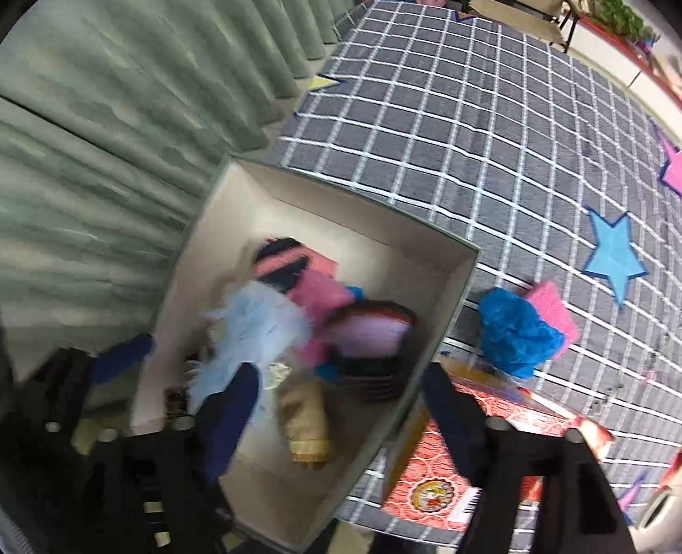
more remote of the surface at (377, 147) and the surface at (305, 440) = The surface at (377, 147)
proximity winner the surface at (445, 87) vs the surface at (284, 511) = The surface at (284, 511)
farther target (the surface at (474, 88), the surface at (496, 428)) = The surface at (474, 88)
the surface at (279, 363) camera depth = 25.2 centimetres
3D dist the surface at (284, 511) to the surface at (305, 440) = 9.2 centimetres
